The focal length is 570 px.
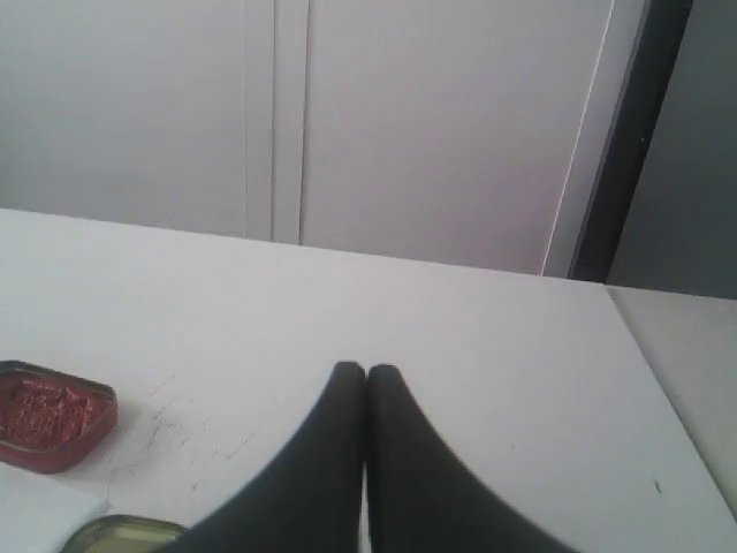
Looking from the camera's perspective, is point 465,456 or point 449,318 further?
point 449,318

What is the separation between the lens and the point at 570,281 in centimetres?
72.3

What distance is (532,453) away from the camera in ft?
1.531

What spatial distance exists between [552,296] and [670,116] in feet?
1.269

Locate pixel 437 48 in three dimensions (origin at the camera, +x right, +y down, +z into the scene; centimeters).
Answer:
(11.2, -32.5, 91.3)

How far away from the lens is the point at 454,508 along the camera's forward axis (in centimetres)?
6.4

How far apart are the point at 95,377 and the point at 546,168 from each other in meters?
0.745

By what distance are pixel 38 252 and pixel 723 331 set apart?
2.669ft

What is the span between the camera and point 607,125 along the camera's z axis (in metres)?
0.914

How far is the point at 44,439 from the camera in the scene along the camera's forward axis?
0.433 metres

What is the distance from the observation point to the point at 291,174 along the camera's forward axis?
1.026m

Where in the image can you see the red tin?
(52,415)

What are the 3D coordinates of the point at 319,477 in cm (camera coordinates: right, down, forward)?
(-0.6, 2.9, 7.4)

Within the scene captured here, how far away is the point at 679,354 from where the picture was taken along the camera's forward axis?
600mm

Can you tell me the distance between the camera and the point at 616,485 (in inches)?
17.38

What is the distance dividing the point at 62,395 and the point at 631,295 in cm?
62.3

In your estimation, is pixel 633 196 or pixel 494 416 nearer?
pixel 494 416

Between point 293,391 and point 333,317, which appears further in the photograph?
point 333,317
